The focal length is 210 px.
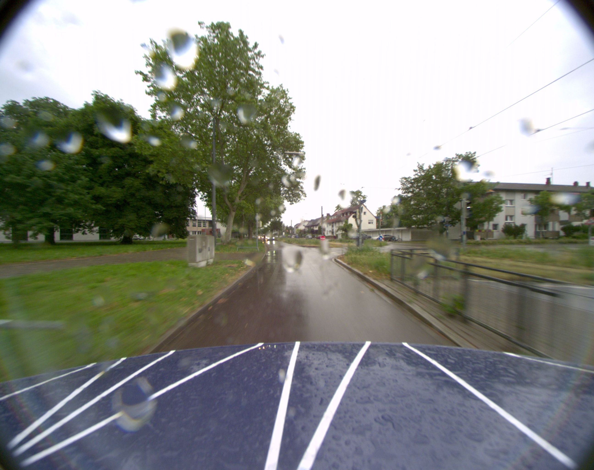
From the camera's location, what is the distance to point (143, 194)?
19.9 metres

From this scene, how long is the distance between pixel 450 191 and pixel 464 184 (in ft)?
6.02

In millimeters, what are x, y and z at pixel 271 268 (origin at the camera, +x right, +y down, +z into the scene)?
(-1351, 1585, 10497)

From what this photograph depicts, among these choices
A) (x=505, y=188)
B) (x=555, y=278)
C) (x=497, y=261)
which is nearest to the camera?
(x=555, y=278)

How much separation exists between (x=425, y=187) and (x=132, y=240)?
4482 centimetres

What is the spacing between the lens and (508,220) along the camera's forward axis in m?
36.9

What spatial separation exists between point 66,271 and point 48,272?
1.40ft

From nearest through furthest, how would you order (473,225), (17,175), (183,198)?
(17,175) → (183,198) → (473,225)

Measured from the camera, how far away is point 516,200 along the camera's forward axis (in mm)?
36858

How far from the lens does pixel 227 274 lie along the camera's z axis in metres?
8.25

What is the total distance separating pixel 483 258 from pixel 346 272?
924 cm

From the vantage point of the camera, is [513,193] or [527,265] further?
[513,193]

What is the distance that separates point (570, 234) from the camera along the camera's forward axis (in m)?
35.6

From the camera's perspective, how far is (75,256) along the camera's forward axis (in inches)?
410

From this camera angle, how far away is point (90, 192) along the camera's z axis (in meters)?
17.3

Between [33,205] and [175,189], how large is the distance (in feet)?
40.7

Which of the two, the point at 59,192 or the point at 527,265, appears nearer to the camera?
the point at 527,265

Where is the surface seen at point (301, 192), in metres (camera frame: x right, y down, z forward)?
(0.41, -6.02, 28.03)

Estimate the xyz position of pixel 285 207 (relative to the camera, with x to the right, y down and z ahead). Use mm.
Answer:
(-3663, -8515, 60233)

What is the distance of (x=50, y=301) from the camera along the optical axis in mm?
4381

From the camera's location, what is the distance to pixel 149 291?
17.5 ft

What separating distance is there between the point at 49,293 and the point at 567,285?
13.8 meters

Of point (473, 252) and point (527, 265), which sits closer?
point (527, 265)
